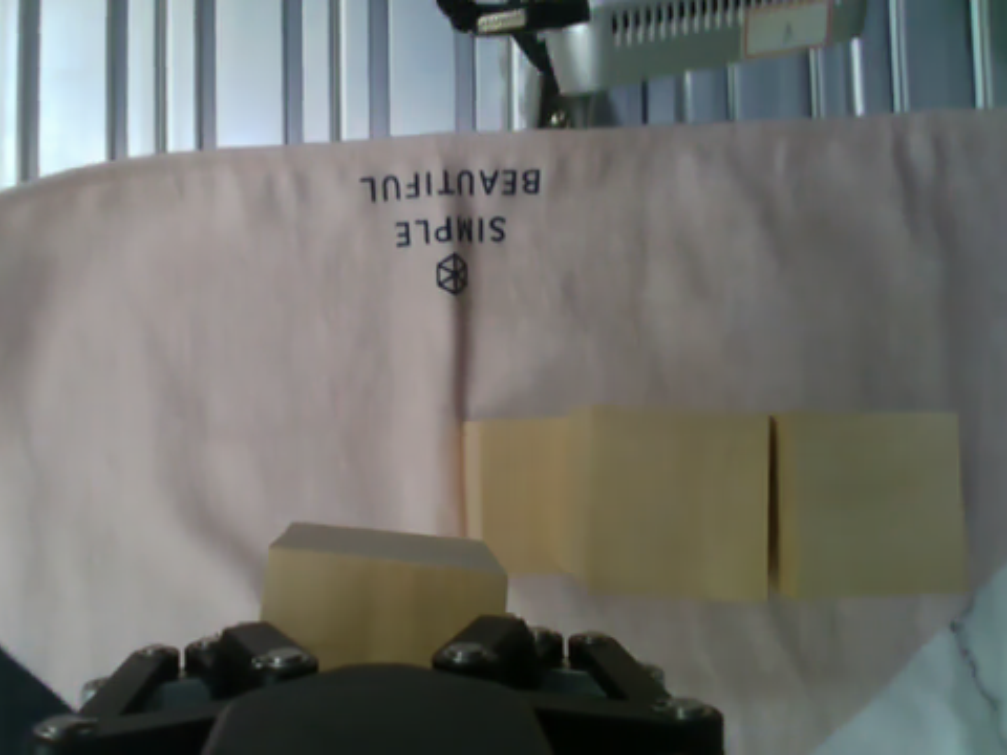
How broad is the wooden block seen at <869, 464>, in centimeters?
6.0
